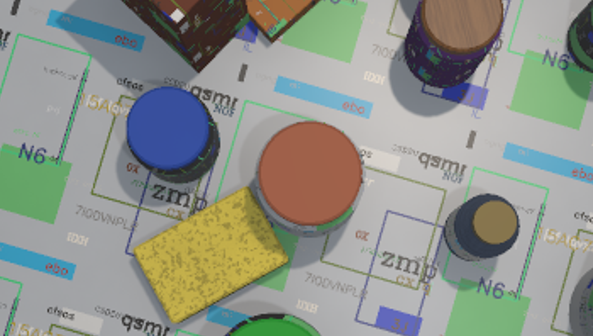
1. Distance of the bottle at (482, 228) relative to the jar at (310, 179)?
About 12.5 cm
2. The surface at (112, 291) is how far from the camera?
About 101.2 cm
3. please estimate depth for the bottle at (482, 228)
About 89.4 cm
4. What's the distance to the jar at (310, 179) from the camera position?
About 90.6 cm
